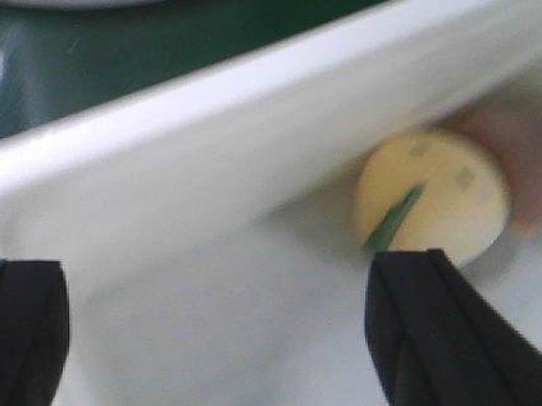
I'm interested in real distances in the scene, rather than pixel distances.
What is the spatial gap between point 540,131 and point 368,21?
0.20m

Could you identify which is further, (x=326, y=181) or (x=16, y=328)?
(x=326, y=181)

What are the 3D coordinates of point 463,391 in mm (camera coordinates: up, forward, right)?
(-22, 82, 23)

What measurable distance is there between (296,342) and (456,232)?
109 millimetres

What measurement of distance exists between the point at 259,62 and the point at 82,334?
0.20 meters

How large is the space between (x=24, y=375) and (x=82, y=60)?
1.229 feet

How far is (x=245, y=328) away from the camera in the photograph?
37.4 centimetres

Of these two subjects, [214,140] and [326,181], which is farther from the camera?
[326,181]

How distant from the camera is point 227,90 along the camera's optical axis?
0.22 m

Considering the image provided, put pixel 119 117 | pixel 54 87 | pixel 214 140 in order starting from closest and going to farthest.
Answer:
1. pixel 119 117
2. pixel 214 140
3. pixel 54 87

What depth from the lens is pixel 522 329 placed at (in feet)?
1.39

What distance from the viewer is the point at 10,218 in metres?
0.20

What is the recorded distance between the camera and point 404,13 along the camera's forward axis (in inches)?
9.43

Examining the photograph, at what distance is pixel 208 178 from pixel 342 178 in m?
0.15

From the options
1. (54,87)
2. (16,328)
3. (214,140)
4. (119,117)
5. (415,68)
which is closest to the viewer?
(16,328)

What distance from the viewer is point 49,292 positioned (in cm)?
9.9

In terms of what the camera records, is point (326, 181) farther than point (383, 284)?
Yes

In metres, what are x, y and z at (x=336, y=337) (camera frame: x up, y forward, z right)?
(-0.077, 0.383, 0.037)

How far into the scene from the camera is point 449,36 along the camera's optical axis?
10.28 inches

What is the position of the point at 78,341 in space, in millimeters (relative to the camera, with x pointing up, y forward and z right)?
(-73, 340, -102)

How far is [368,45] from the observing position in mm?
233

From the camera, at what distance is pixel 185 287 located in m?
0.37

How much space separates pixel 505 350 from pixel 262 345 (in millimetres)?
295
